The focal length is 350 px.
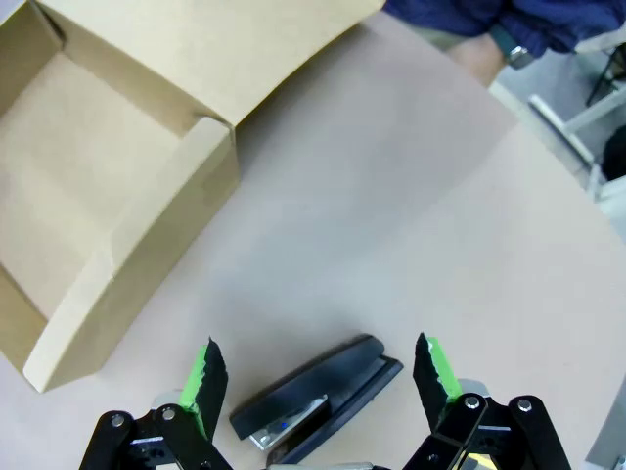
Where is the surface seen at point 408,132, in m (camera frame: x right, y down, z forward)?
(0.082, -0.095, 0.289)

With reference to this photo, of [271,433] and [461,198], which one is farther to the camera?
[461,198]

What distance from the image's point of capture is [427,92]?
30.0cm

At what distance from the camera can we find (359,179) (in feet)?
0.901

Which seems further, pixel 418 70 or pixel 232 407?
pixel 418 70

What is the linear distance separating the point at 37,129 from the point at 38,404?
23.7cm

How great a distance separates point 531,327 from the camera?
27.7cm

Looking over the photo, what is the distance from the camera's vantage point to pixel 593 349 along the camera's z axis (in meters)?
0.285

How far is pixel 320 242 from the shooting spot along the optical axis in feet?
0.858

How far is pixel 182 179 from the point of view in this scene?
166 millimetres

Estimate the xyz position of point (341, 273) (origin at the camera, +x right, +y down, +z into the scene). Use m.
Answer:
(0.021, 0.022, 0.260)

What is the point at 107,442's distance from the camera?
0.082 metres

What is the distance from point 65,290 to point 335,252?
0.699 feet

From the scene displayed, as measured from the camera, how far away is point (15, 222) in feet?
0.740

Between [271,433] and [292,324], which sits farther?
[292,324]

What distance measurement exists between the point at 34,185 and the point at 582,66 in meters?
2.539

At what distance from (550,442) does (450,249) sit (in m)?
0.213
